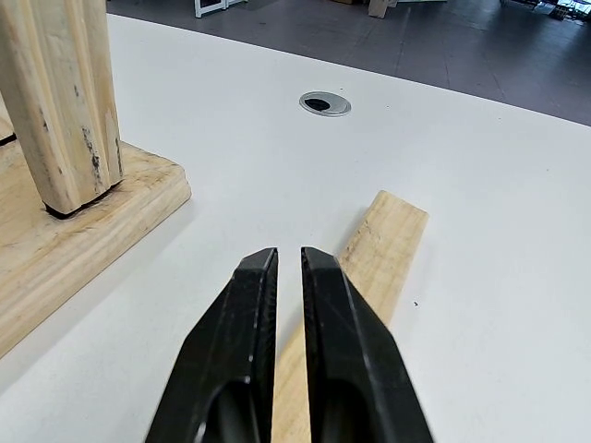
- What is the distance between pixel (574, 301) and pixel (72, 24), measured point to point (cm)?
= 30
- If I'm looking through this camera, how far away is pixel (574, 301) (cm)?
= 18
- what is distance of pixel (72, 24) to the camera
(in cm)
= 11
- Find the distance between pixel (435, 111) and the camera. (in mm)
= 328
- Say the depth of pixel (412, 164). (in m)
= 0.26
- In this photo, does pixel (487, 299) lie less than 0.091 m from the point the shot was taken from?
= No
